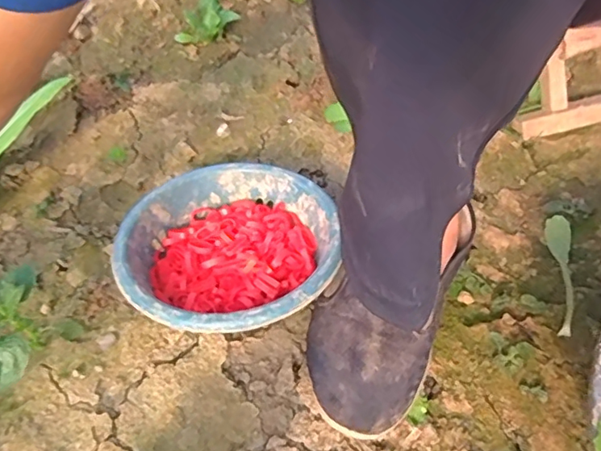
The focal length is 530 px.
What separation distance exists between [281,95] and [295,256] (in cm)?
25.7

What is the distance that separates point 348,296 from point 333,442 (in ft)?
0.374

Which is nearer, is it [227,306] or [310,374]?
[310,374]

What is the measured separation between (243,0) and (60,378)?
54.3 centimetres

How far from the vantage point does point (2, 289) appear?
392 millimetres

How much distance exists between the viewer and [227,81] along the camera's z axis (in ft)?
2.218

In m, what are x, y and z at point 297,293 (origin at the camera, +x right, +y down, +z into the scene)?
(-0.003, 0.054, 0.419)

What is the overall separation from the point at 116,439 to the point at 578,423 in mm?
359

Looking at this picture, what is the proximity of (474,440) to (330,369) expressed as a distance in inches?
4.82

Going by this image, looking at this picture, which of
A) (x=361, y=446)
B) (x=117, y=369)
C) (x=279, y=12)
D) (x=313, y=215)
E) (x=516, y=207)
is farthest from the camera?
(x=279, y=12)

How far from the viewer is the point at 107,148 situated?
60.9cm

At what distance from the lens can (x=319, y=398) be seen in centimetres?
40.1

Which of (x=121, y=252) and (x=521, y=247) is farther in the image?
(x=521, y=247)

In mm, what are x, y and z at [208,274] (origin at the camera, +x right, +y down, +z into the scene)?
(-85, 45, 484)

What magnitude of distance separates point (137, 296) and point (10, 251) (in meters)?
0.187

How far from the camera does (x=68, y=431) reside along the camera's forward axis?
1.367 feet

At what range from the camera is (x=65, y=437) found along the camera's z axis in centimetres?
41.4

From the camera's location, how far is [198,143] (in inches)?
24.46

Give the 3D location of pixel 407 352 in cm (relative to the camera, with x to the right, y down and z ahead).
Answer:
(8.2, 9.8, 41.0)

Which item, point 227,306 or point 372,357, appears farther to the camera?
point 227,306

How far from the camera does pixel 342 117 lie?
633 mm

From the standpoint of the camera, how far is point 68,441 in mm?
413

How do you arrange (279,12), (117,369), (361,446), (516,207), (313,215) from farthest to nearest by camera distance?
(279,12), (516,207), (313,215), (117,369), (361,446)
